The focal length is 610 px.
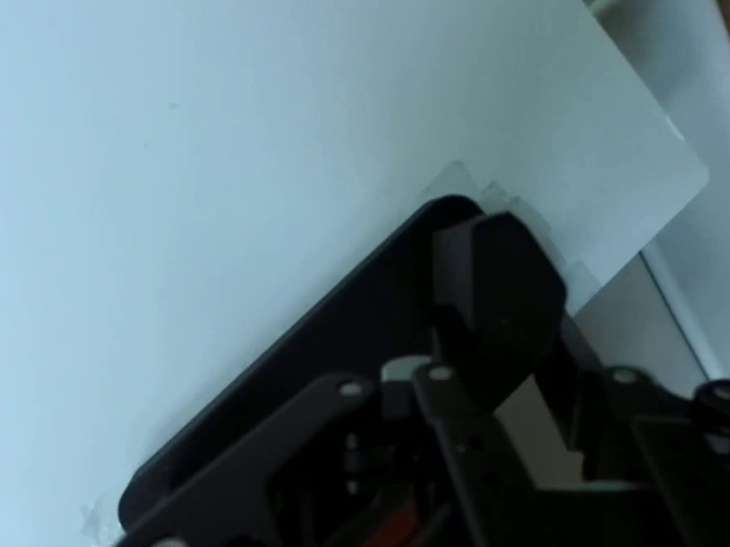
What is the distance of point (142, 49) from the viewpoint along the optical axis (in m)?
0.193

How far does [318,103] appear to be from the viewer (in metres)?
0.206

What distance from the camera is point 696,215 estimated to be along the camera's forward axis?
291 millimetres

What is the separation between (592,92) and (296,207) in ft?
0.384

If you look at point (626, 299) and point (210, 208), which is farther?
point (626, 299)

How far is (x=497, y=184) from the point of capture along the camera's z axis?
221 millimetres

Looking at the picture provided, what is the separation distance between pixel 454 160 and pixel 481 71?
0.106ft

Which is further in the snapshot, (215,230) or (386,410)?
(215,230)

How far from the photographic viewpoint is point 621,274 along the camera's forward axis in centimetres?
28.4

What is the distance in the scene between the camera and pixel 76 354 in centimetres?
20.9

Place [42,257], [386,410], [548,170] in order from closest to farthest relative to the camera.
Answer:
1. [386,410]
2. [42,257]
3. [548,170]

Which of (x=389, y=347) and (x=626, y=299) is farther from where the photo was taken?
(x=626, y=299)

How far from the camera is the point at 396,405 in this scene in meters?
0.122

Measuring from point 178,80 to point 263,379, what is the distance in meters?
0.102

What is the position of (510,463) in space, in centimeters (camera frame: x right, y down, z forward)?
(2.2, 2.9, 9.1)

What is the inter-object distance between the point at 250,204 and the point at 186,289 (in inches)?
1.44

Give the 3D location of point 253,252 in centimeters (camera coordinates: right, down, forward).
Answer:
(-3.8, -0.7, 21.2)

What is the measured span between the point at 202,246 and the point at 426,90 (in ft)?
0.307

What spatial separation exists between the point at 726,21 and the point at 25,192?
30.1cm

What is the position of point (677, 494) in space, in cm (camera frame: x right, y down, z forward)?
(4.3, 3.1, 8.3)

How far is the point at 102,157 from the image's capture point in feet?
0.644

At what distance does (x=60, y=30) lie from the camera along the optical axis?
0.187m

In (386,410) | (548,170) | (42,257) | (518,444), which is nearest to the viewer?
(386,410)
